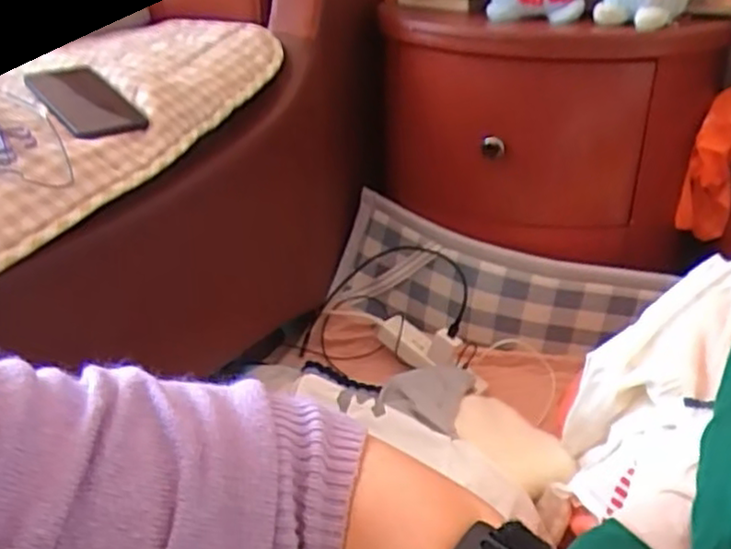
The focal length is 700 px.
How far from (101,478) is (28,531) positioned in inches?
1.02

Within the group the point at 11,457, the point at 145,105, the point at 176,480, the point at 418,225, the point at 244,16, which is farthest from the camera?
the point at 418,225

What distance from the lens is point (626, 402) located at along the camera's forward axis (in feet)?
2.232

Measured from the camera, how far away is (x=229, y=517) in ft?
0.802

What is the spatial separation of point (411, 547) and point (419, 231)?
905mm

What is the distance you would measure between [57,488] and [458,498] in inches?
5.50

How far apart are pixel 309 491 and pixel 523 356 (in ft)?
2.950

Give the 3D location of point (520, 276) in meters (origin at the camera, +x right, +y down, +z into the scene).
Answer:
(0.236, 0.003, 1.068)

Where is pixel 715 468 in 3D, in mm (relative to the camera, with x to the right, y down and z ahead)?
(274, 152, 550)

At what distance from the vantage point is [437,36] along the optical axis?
959 millimetres

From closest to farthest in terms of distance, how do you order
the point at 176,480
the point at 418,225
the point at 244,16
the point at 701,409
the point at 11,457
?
1. the point at 11,457
2. the point at 176,480
3. the point at 701,409
4. the point at 244,16
5. the point at 418,225

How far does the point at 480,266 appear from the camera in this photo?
1085mm

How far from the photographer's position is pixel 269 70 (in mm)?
910

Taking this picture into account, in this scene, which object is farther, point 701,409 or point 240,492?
point 701,409

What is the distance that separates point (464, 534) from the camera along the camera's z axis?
9.87 inches

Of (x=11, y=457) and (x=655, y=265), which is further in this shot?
(x=655, y=265)

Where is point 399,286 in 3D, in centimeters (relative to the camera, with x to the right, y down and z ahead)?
(5.8, 2.0, 120.8)

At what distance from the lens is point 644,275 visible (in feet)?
3.429

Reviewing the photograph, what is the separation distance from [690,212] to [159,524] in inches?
41.85

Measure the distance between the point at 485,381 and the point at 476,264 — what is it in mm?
199

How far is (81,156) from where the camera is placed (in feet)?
2.229

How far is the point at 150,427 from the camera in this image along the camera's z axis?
9.72 inches

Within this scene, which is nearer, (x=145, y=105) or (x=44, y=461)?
(x=44, y=461)
